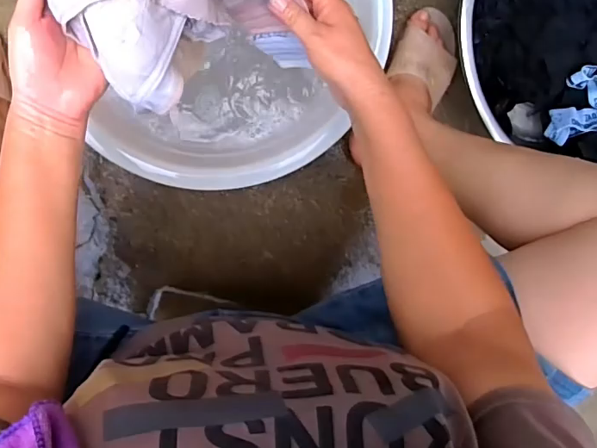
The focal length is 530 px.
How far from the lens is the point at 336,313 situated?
0.52 m

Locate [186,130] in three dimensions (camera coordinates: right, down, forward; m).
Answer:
(-0.132, -0.111, 0.616)

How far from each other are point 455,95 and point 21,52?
61.3cm

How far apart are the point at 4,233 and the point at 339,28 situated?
30.7 cm

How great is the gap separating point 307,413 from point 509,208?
11.54 inches

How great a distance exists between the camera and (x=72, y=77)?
34.8 centimetres

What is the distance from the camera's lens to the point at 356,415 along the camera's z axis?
0.861ft

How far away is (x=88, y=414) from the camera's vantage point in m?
0.25

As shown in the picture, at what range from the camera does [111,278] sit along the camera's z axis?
747mm

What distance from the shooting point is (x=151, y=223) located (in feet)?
2.41

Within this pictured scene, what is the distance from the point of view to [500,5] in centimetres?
66.5

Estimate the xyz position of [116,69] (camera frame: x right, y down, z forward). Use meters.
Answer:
(-0.124, -0.107, 0.342)

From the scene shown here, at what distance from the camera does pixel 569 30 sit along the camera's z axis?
25.16 inches

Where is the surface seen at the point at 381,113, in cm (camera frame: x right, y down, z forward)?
(6.9, -8.7, 42.1)

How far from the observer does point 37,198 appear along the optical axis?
34.1 centimetres
